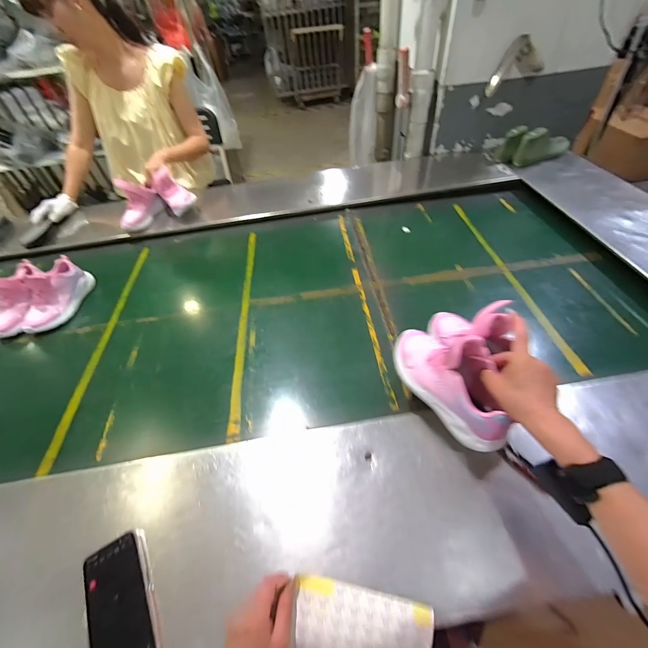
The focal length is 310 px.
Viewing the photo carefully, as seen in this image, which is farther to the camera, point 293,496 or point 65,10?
point 65,10

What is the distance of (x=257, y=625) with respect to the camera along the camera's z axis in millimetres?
355

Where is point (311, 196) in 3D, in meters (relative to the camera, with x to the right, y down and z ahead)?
(-0.085, -0.889, 2.179)

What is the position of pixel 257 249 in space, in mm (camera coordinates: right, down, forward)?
(-203, -226, 952)

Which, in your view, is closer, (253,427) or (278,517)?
(278,517)

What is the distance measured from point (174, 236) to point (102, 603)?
0.901m

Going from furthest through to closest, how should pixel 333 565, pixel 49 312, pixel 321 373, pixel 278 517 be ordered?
pixel 49 312 > pixel 321 373 > pixel 278 517 > pixel 333 565

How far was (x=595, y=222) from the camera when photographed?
87.2cm

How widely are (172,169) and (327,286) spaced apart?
0.815m

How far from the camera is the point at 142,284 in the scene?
946 millimetres

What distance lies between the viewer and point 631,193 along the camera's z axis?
92.2cm

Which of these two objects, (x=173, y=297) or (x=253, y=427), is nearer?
(x=253, y=427)

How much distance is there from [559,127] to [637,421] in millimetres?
1122

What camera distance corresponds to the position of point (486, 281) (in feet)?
2.672

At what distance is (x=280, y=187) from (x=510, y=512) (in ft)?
7.040

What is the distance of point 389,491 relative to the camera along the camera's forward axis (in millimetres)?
504

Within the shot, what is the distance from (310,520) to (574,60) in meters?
1.412

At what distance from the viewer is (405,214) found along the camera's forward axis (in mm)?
1034

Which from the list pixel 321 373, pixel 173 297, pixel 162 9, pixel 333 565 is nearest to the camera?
pixel 333 565

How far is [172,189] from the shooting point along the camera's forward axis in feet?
3.301

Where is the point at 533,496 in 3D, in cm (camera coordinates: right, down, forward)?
(30.7, 25.3, 45.8)

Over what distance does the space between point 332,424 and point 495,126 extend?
119.8cm

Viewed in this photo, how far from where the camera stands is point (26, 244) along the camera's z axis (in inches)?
38.58
